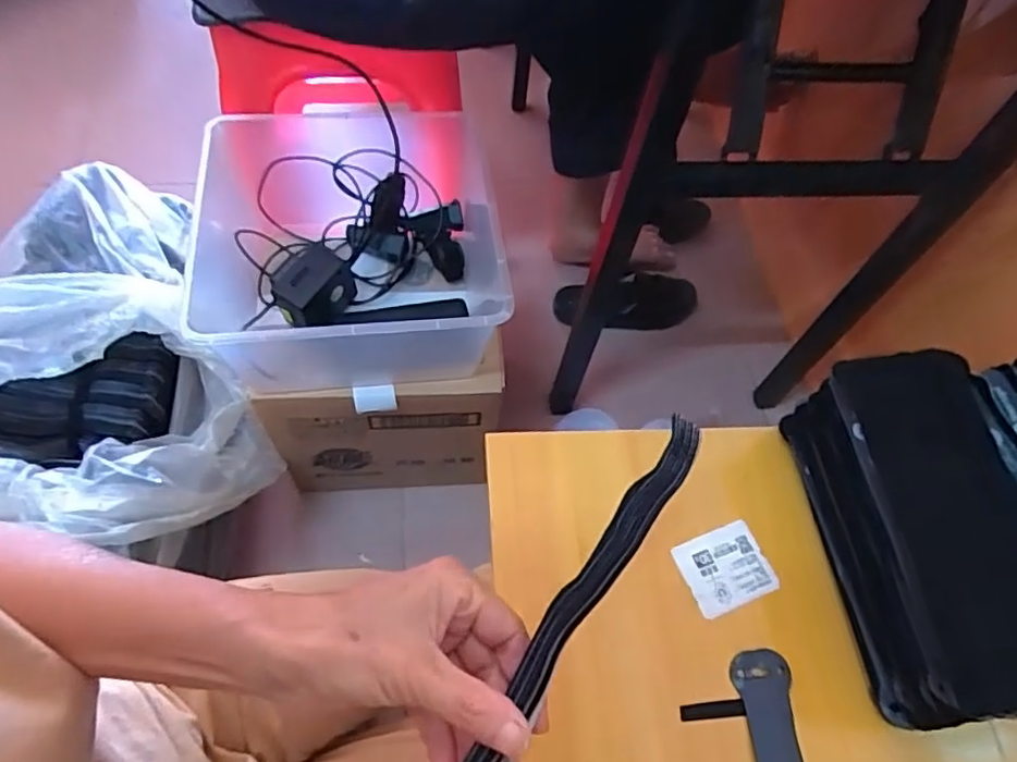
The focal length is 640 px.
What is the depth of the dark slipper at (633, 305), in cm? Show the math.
Edge pixels: (553, 301), (697, 301)
Real size across the view ≈ 25.7 cm
Size in pixels = 697 − 553 = 144 px
Distance from the camera = focal length × real size ÷ size in pixels = 640 × 25.7 ÷ 144 = 114.2 cm
